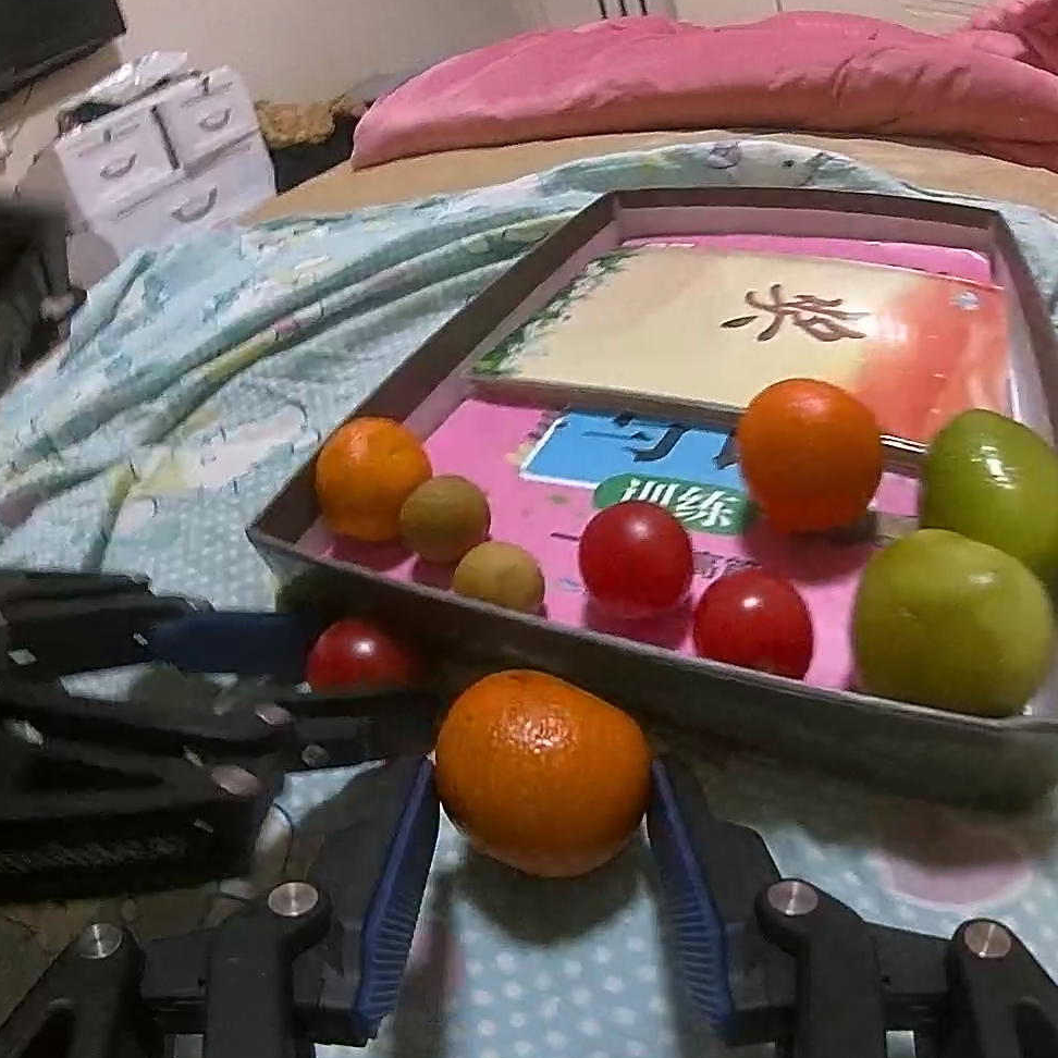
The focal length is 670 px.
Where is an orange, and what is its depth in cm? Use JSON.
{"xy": [543, 771], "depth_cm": 10.9}
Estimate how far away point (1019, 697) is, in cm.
9.5
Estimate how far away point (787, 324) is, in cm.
23.1
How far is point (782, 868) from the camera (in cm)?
12.1
